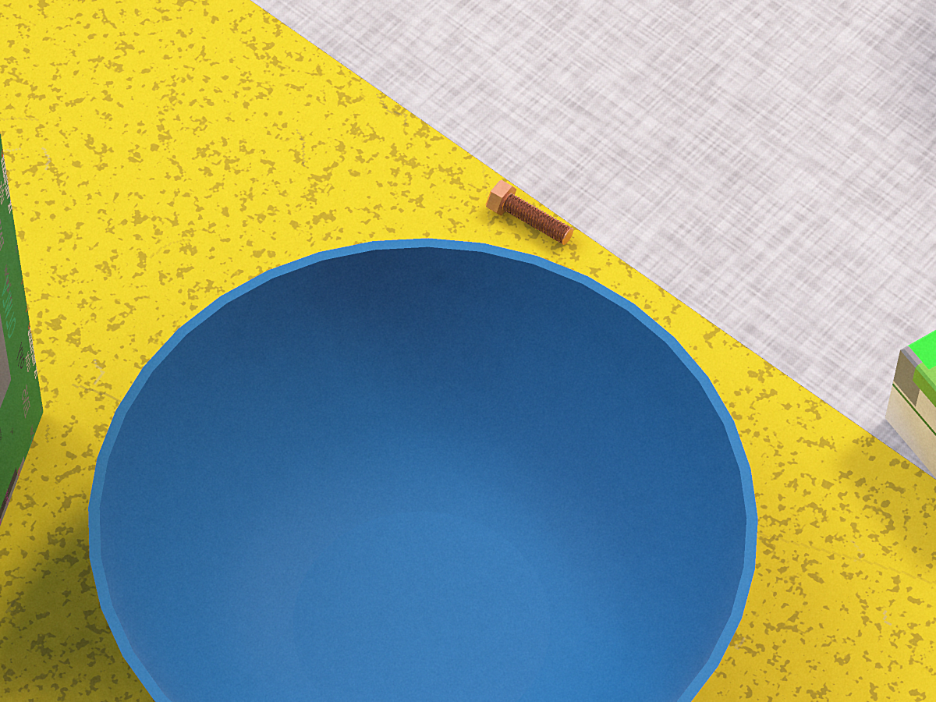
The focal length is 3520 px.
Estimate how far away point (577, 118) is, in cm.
108.4
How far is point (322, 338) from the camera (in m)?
0.99
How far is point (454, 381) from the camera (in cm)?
100.2
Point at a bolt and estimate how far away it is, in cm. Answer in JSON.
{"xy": [526, 212], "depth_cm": 105.6}
